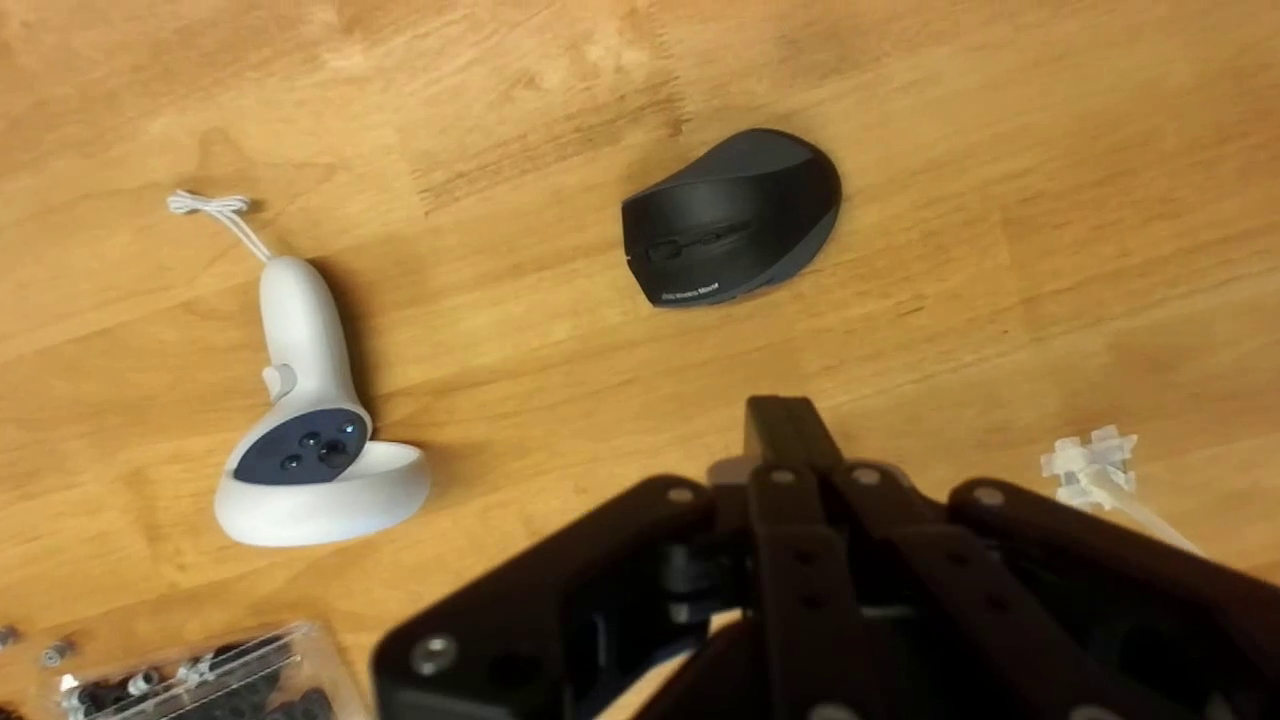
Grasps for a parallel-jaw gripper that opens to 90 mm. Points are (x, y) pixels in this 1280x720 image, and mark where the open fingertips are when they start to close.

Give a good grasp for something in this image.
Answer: [[254, 362], [367, 324]]

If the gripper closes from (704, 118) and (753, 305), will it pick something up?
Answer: Yes

